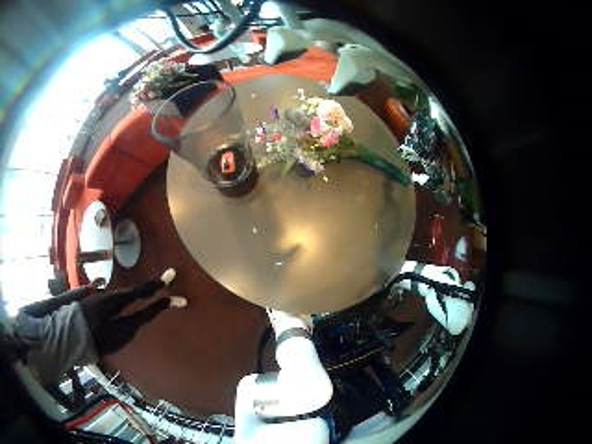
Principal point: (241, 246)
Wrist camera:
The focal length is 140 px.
(1) How far off is pixel 232,245 from pixel 152,154 in inches? Tell me briefly.
Solution: Approximately 53.9 inches.
(2) which of pixel 180,128 and pixel 365,243 does the camera see from farther away
Answer in a sentence.
Solution: The farther one is pixel 365,243.
(3) Depth estimate for pixel 228,259, please. Report lengths in inches. Answer in a sentence.
Solution: It's 14.8 inches away.
(4) Estimate how far from the lens pixel 278,228 is. Report lengths in inches. Tell me briefly.
Solution: Close to 13.6 inches.
